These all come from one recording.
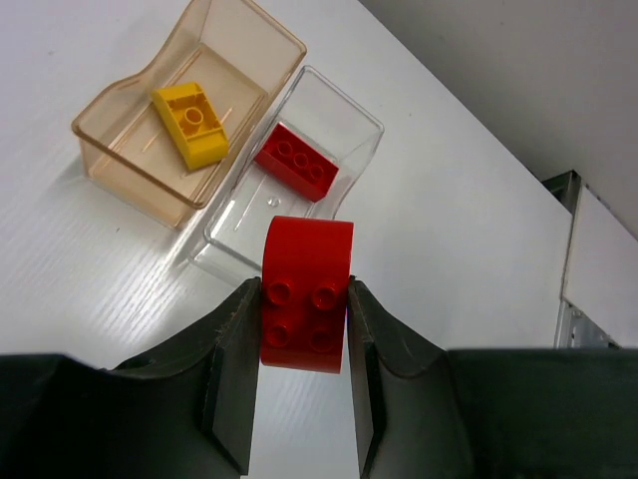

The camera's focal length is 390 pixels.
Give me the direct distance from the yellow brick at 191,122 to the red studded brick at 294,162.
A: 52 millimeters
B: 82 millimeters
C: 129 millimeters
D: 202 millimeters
B: 82 millimeters

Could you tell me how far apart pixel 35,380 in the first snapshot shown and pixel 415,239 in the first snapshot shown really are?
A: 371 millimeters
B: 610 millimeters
A: 371 millimeters

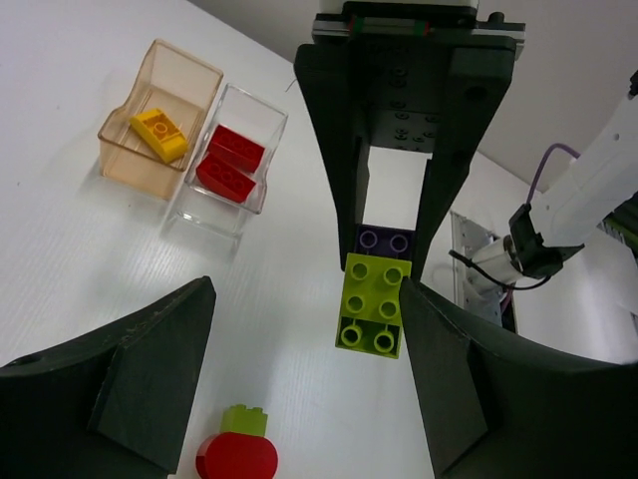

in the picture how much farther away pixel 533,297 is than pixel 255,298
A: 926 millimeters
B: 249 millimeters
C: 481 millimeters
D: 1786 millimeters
B: 249 millimeters

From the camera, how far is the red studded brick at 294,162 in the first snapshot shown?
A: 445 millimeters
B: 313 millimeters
B: 313 millimeters

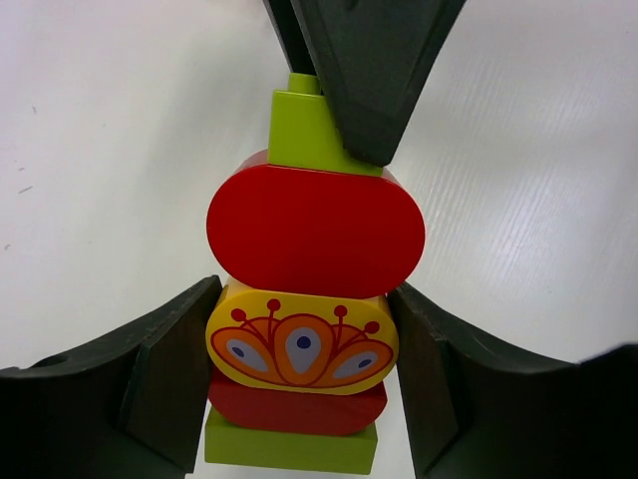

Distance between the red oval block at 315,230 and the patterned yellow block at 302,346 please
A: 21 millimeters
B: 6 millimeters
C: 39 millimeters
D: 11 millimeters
C: 39 millimeters

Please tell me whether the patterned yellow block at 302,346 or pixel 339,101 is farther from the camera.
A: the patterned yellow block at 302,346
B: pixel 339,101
A: the patterned yellow block at 302,346

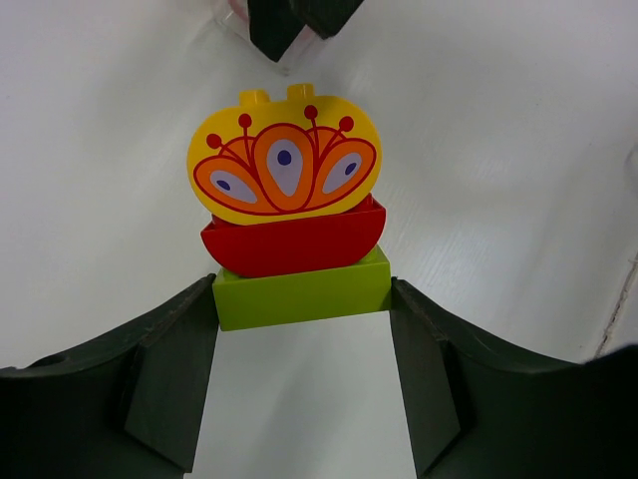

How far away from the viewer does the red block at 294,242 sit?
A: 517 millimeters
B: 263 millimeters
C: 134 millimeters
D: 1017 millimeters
C: 134 millimeters

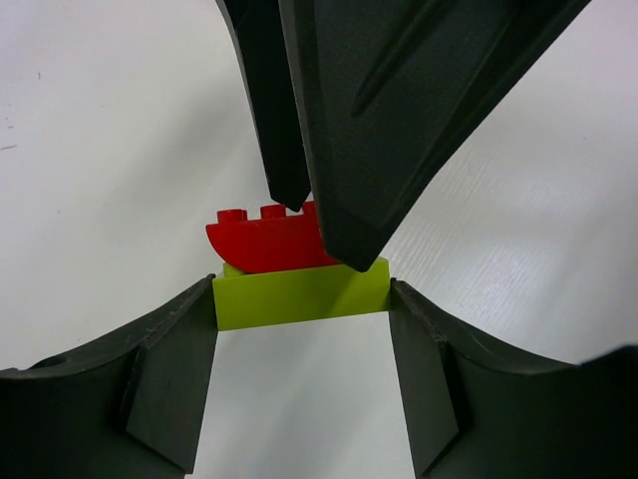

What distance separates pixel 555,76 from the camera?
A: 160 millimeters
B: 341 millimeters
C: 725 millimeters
B: 341 millimeters

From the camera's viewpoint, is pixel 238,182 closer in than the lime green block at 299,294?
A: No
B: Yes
A: No

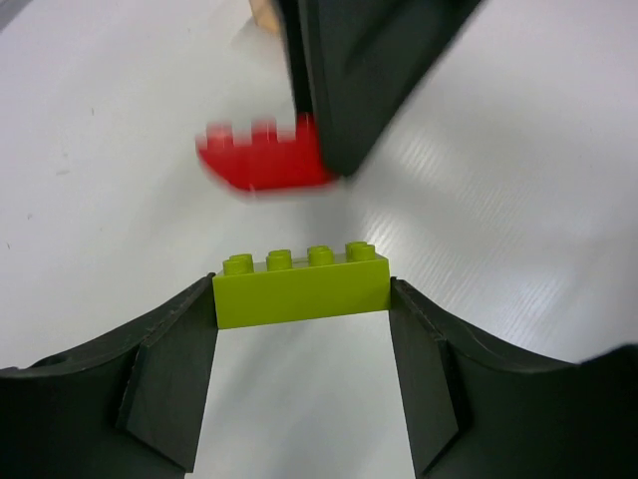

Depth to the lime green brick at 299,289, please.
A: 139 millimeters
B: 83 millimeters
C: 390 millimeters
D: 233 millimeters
A: 139 millimeters

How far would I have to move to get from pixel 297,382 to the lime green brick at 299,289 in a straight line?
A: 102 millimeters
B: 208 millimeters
B: 208 millimeters

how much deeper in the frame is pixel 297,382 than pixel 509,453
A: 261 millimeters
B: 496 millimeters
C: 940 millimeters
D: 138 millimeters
A: 261 millimeters

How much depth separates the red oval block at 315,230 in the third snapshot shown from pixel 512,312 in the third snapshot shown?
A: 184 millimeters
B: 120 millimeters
A: 184 millimeters

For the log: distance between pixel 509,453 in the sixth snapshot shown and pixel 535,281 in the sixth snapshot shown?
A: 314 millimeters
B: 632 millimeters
A: 314 millimeters

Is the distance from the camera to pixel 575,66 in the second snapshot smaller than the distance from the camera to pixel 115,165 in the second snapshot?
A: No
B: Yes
A: No

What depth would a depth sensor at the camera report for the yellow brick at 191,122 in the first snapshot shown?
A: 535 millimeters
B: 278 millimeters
B: 278 millimeters

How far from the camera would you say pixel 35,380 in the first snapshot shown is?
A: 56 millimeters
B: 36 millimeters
B: 36 millimeters

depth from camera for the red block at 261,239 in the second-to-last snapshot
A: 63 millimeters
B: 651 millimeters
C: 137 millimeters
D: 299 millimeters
C: 137 millimeters

